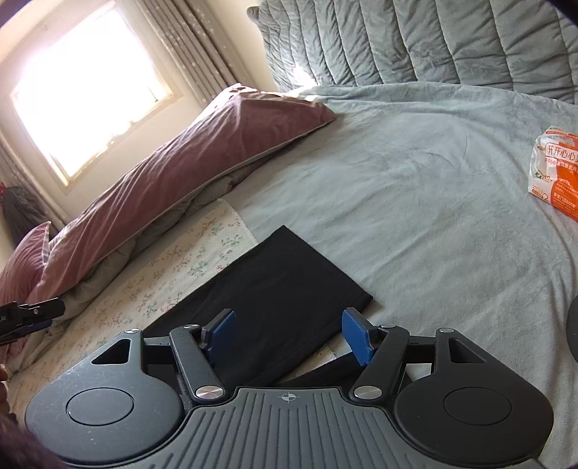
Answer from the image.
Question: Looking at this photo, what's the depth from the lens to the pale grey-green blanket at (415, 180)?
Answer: Seen from the camera, the pale grey-green blanket at (415, 180) lies at a depth of 0.370 m.

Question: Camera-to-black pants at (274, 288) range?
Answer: The range from the camera to the black pants at (274, 288) is 0.347 m.

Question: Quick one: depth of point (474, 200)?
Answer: Point (474, 200) lies at roughly 0.285 m from the camera.

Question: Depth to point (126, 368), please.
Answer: The distance between the camera and point (126, 368) comes out to 0.060 m.

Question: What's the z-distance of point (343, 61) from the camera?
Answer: The scene depth at point (343, 61) is 0.737 m.

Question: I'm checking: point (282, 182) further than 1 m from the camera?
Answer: no

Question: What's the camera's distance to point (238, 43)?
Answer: Point (238, 43) is at a depth of 1.817 m.

